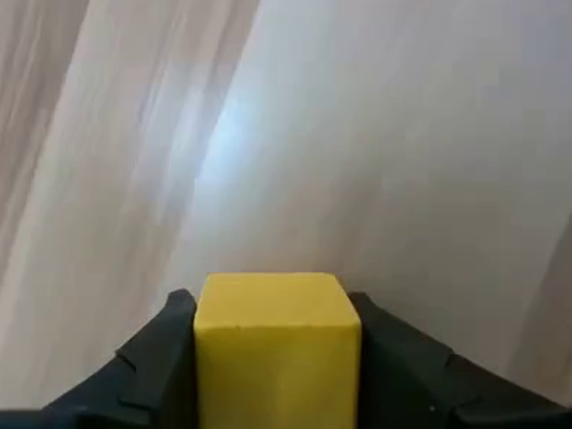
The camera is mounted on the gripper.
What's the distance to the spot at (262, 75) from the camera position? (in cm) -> ~11.7 cm.
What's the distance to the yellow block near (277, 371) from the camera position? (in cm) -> ~8.3 cm.
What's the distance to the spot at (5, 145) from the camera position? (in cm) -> ~12.1 cm.
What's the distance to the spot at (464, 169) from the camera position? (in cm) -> ~11.6 cm.
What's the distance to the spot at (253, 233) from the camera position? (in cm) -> ~12.0 cm.
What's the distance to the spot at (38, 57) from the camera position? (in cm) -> ~11.8 cm.
